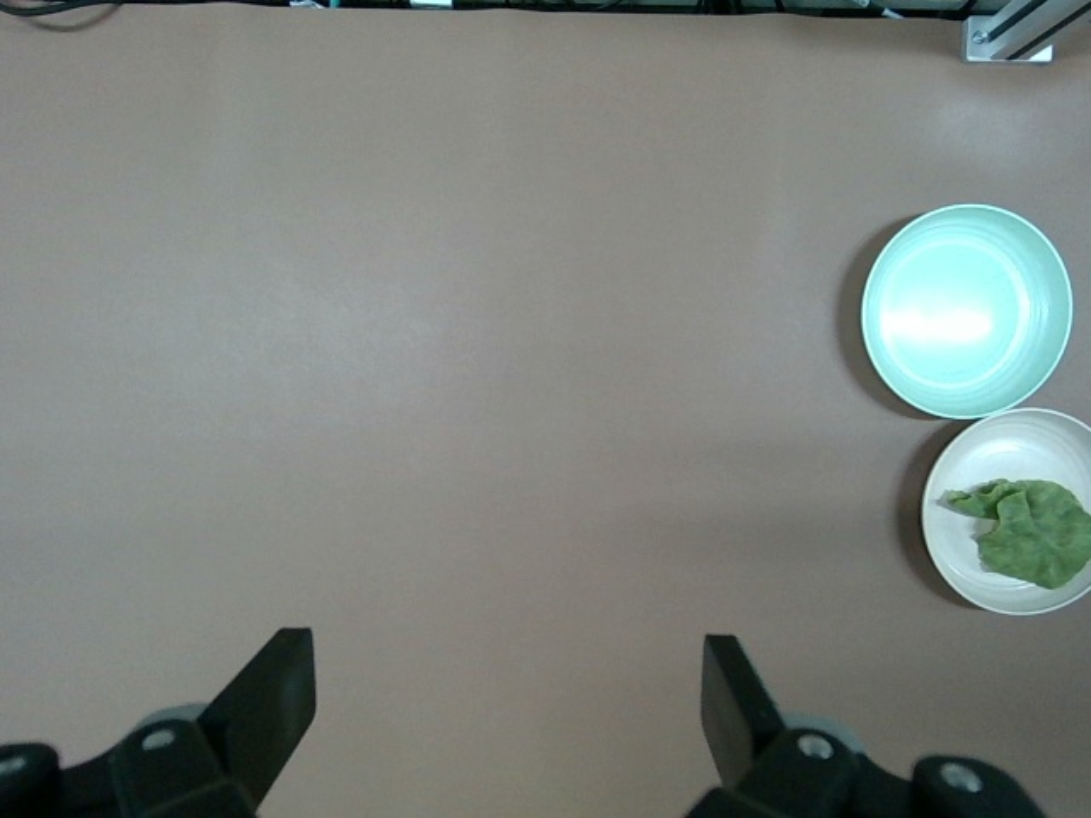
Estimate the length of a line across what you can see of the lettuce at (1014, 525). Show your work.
Real size ≈ 9.4 cm
Edges: (1014, 481), (1014, 576)
Apparent size = 576 - 481 = 95 px
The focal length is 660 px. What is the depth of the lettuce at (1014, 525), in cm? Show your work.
Distance from the camera = focal length × real size / apparent size = 660 × 9.4 / 95 = 65.3 cm
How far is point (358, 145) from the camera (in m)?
0.62
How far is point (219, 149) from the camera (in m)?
0.61
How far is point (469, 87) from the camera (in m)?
0.61
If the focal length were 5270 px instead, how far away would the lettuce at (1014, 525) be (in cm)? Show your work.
Distance from the camera = focal length × real size / apparent size = 5270 × 9.4 / 95 = 521.5 cm
